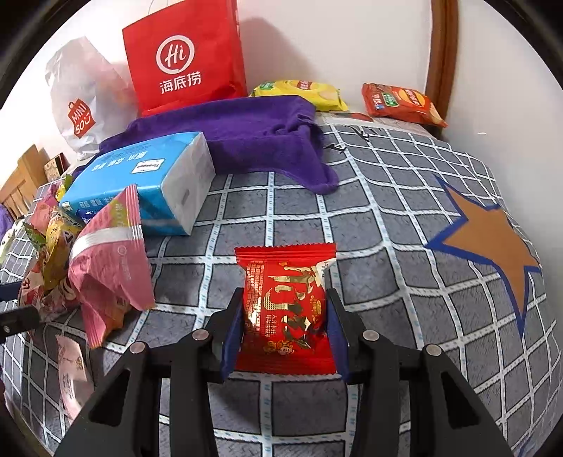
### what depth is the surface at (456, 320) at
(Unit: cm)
It's about 10.1 centimetres away.

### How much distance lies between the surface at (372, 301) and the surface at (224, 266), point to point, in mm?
About 98 millimetres.

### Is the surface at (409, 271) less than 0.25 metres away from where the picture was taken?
Yes.

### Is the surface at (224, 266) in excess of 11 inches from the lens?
No.

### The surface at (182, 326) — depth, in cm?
Close to 11.2 centimetres.

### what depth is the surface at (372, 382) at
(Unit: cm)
Roughly 5.1 centimetres from the viewpoint.

